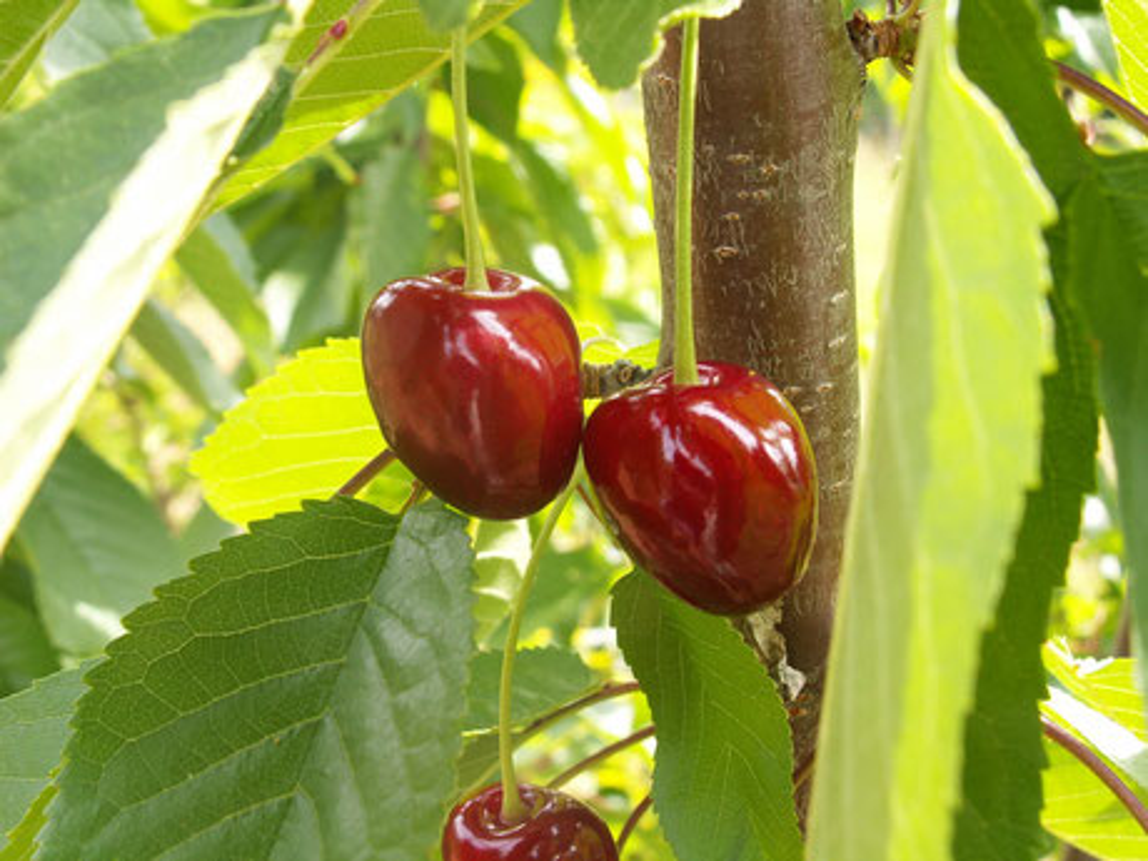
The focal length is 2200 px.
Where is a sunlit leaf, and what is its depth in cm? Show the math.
Pixel: (293, 437)
Opposite edges: (210, 502), (363, 380)
Size in pixels = sqrt((363 - 210)^2 + (502 - 380)^2) = 196 px
True size ≈ 2.6 cm
Distance = focal length * true size / size in pixels = 2200 * 2.6 / 196 = 29.2 cm
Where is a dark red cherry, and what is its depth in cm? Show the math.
Pixel: (707, 485)
Opposite edges: (640, 388), (782, 592)
Size in pixels = sqrt((782 - 640)^2 + (592 - 388)^2) = 249 px
True size ≈ 2.6 cm
Distance = focal length * true size / size in pixels = 2200 * 2.6 / 249 = 23.0 cm
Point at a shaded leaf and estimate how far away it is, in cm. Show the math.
Pixel: (283, 700)
Opposite edges: (38, 854), (467, 575)
Size in pixels = sqrt((467 - 38)^2 + (854 - 575)^2) = 512 px
True size ≈ 5.5 cm
Distance = focal length * true size / size in pixels = 2200 * 5.5 / 512 = 23.6 cm
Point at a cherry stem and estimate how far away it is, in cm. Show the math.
Pixel: (685, 210)
Opposite edges: (685, 385), (690, 18)
Size in pixels = sqrt((690 - 685)^2 + (385 - 18)^2) = 367 px
True size ≈ 3.9 cm
Distance = focal length * true size / size in pixels = 2200 * 3.9 / 367 = 23.4 cm
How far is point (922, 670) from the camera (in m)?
0.156
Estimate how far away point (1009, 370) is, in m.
0.163
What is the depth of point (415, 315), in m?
0.230
